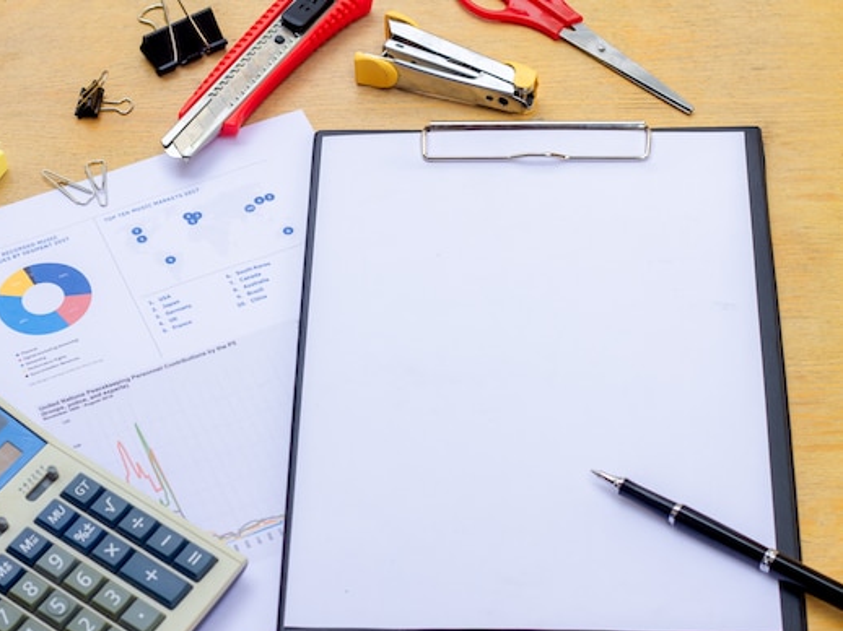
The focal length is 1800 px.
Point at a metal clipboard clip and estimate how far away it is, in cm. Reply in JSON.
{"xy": [532, 139], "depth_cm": 85.9}
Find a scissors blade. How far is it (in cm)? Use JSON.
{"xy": [622, 64], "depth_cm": 89.0}
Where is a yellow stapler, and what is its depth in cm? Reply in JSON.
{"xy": [445, 70], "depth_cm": 88.4}
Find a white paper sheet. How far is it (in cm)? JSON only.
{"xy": [157, 337], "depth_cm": 84.1}
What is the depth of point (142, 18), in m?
0.94
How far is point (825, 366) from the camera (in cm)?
79.3
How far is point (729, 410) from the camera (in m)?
0.78
